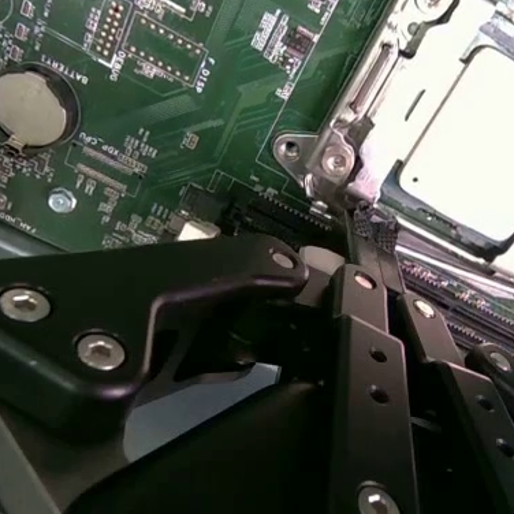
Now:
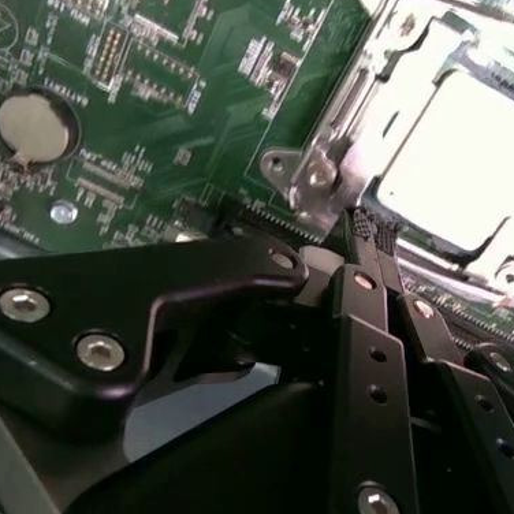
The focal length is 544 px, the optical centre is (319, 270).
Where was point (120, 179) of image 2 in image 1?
[123, 165]
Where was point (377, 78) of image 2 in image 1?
[401, 54]
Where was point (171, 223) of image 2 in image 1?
[177, 212]
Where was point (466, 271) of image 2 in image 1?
[493, 265]
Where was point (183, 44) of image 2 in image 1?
[191, 17]
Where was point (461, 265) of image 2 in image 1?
[487, 259]
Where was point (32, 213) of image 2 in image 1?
[28, 202]
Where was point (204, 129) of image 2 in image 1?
[213, 110]
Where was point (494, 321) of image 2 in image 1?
out of view
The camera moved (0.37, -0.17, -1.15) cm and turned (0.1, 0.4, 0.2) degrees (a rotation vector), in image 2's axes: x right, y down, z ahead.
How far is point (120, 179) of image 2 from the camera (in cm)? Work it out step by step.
Match in image 1: (123, 165)
Lens distortion: small
With the camera's turn undone = (123, 165) rotated by (-0.1, -0.4, -0.2) degrees = (118, 166)
Disparity in y = 166 - 179 = -13 px
Pixels from centre = 166 - 270 = -104 px
Depth = (focal length × move down - pixels from centre × move ahead) / disparity = (544 × (-0.17) - (-104) × (-1.15)) / (-13) = (-92.48 - 119.6) / (-13) = -212.08 / (-13) = 16.3 cm
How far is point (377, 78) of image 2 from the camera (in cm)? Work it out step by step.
Match in image 1: (401, 54)
Lens distortion: small
With the camera's turn undone = (401, 54) rotated by (-0.1, -0.4, -0.2) degrees = (396, 55)
Disparity in y = 55 - 78 = -23 px
Pixels from centre = 55 - 270 = -215 px
Depth = (focal length × move down - pixels from centre × move ahead) / disparity = (544 × (-0.17) - (-215) × (-1.15)) / (-23) = (-92.48 - 247.25) / (-23) = -339.73 / (-23) = 14.8 cm
